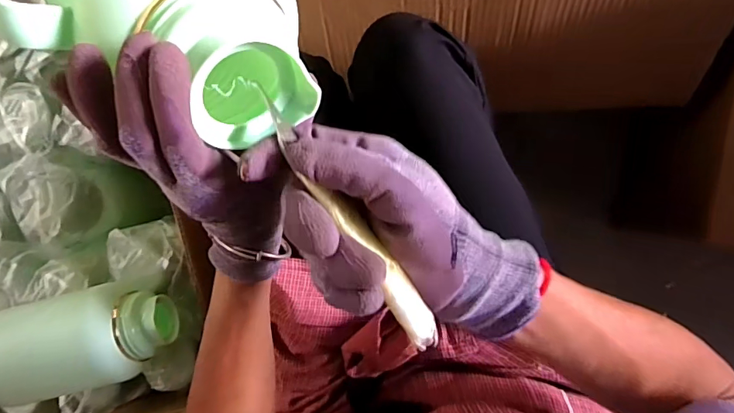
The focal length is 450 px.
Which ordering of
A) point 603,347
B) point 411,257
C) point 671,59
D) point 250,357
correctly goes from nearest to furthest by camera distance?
point 411,257 < point 603,347 < point 250,357 < point 671,59

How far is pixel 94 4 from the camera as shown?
20.8 centimetres

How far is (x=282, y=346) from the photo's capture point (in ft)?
1.568

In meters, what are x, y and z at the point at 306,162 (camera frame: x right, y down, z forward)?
(-0.029, -0.021, 0.215)

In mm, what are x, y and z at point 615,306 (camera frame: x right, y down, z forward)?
(154, 62, 289)

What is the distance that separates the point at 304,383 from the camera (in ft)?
1.544

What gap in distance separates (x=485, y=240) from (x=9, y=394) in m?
0.592

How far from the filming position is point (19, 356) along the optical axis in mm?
515

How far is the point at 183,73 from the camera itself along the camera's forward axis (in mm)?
198

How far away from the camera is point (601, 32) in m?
0.670

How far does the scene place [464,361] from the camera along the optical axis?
437 mm

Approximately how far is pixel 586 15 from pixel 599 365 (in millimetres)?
374

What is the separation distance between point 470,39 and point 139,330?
1.677 feet

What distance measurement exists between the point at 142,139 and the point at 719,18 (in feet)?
1.997

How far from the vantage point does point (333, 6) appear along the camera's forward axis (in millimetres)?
493

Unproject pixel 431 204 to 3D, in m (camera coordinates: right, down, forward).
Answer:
(0.030, -0.001, 0.217)

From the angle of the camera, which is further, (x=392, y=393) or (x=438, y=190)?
(x=392, y=393)

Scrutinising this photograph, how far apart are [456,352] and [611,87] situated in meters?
0.478

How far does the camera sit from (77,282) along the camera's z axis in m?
0.610

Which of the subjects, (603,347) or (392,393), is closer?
(603,347)

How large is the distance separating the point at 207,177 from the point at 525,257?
172mm

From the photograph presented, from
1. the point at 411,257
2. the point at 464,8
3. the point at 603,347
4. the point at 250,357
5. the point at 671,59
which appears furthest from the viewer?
the point at 671,59

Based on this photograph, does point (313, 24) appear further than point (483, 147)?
Yes
